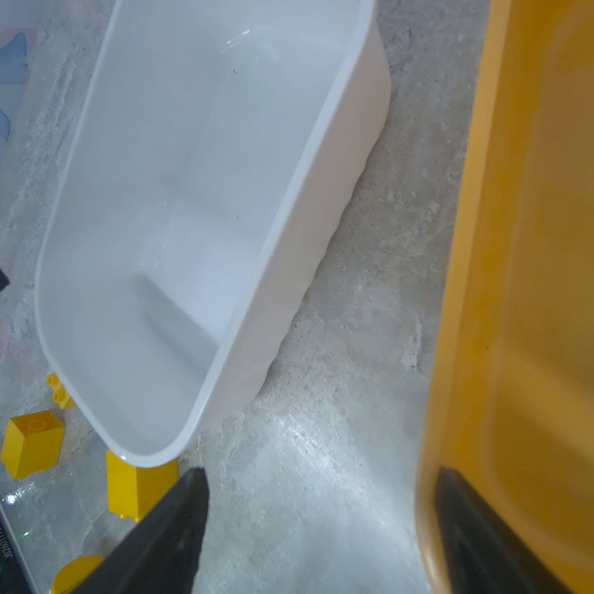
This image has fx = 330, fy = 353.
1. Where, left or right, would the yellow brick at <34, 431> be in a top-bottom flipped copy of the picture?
left
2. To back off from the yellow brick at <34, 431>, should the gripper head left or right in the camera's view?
right
